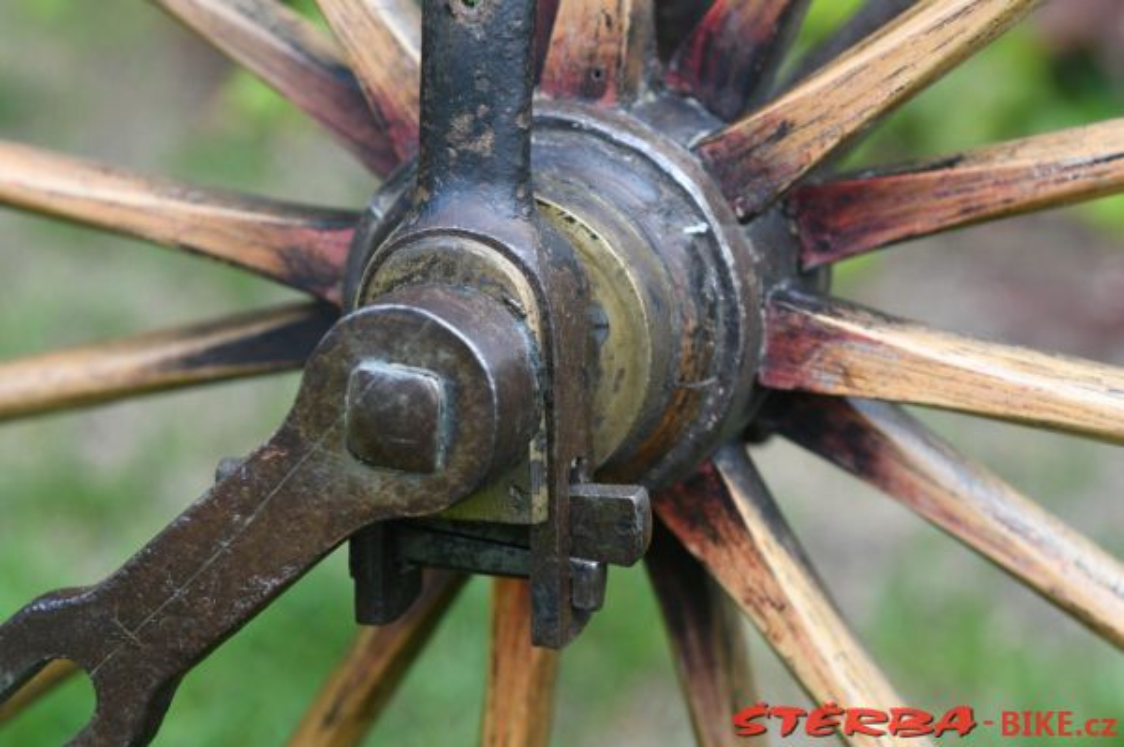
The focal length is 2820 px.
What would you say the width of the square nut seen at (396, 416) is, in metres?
0.023
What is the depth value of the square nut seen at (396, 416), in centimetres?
58.4
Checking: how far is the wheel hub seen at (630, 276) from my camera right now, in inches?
25.2
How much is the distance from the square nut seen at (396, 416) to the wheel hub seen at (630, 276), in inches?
3.2
